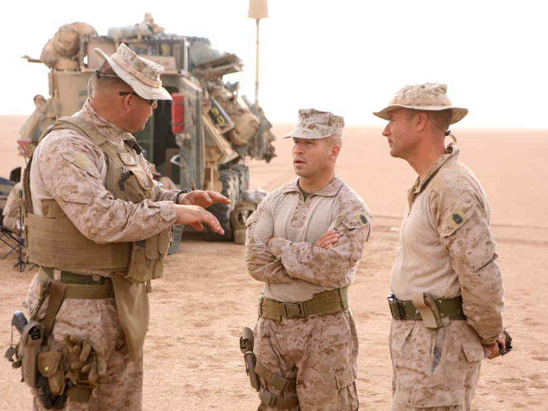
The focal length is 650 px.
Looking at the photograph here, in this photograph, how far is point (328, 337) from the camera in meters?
3.43

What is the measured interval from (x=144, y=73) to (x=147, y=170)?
0.56 m

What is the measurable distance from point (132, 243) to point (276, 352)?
958mm

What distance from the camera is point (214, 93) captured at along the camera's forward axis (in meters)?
11.7

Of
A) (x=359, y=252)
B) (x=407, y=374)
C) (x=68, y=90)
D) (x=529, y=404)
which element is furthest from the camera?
(x=68, y=90)

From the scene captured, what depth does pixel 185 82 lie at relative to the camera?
9.69 metres

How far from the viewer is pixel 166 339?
5997mm

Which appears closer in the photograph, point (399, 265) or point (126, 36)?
point (399, 265)

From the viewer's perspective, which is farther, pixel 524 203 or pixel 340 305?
pixel 524 203

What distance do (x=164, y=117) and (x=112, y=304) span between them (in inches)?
334

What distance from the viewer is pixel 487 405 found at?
472 cm

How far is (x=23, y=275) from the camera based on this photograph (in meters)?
8.26

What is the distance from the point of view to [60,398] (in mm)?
3221

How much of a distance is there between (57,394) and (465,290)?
1991 millimetres

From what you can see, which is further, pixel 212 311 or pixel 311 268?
pixel 212 311

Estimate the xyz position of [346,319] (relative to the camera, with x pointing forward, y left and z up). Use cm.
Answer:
(352, -39, -61)

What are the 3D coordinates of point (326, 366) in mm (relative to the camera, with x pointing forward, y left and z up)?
(3399, -272, -838)

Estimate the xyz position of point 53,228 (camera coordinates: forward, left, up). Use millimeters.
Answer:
(3182, 1081, -112)

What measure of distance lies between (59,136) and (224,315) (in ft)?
13.2

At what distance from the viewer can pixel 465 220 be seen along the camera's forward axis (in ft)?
9.08

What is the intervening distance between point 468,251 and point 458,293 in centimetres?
23

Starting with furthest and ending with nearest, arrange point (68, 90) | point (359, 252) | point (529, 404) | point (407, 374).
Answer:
1. point (68, 90)
2. point (529, 404)
3. point (359, 252)
4. point (407, 374)

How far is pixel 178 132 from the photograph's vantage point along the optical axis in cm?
965
